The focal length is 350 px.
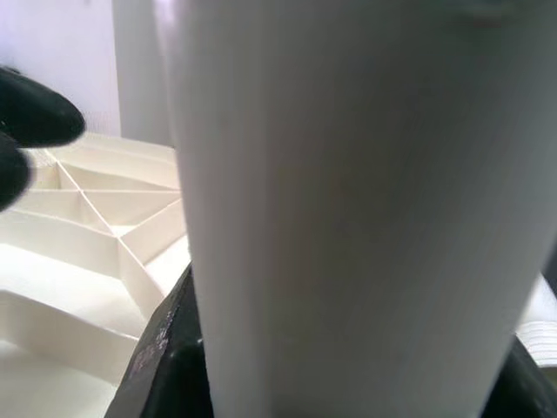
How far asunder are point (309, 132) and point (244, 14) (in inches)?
0.62

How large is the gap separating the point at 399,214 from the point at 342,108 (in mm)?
15

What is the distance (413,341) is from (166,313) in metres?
0.042

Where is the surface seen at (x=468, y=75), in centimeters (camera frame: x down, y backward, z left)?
(-1.5, -4.1, -2.2)

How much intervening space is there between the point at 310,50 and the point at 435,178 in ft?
0.072

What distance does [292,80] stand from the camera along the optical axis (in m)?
0.042

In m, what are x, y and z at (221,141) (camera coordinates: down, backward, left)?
(-0.009, -0.050, 0.008)

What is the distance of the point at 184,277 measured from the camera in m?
0.070

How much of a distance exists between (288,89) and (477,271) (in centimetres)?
3.8

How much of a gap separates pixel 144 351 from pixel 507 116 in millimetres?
65

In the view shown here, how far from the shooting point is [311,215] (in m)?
0.047

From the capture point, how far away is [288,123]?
44 millimetres

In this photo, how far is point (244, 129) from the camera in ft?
0.153

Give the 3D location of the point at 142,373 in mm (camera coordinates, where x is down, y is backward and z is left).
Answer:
(27, -56, 22)

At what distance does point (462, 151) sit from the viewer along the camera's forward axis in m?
0.044

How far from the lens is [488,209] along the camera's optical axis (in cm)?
4.8

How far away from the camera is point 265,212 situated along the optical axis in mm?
49

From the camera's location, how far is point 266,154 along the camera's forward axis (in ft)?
0.151
